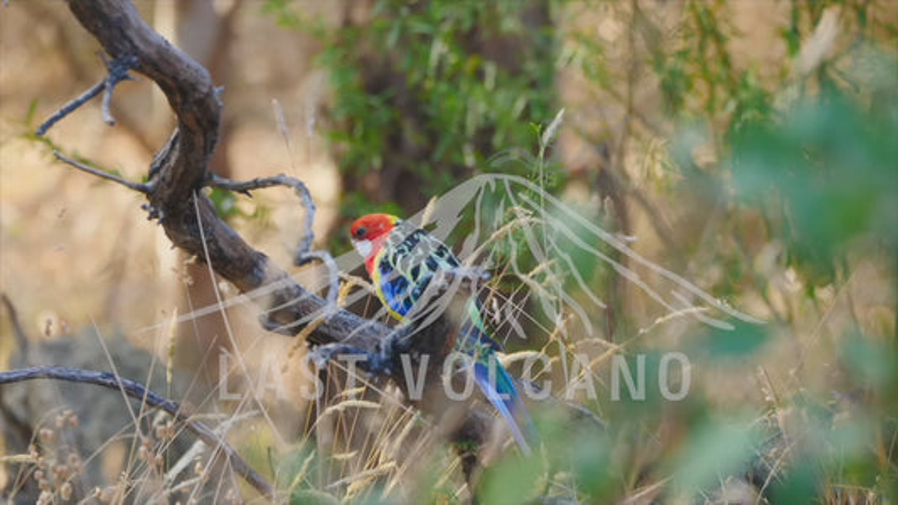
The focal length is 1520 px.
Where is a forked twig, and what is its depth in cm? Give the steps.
Pixel: (100, 86)
Endpoints: (37, 135), (137, 59)
Apparent size = √((137 - 37)² + (135 - 59)²) = 126 px
Real size ≈ 11.4 cm
Depth = focal length · real size / apparent size = 1520 · 11.4 / 126 = 137.5 cm
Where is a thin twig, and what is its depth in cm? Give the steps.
Pixel: (275, 182)
Endpoints: (209, 174), (314, 233)
Apparent size = √((314 - 209)² + (233 - 174)²) = 120 px
Real size ≈ 12.4 cm
Depth = focal length · real size / apparent size = 1520 · 12.4 / 120 = 157.1 cm
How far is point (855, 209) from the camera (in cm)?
83.0
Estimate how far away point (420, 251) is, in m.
1.561
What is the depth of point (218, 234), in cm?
152.4
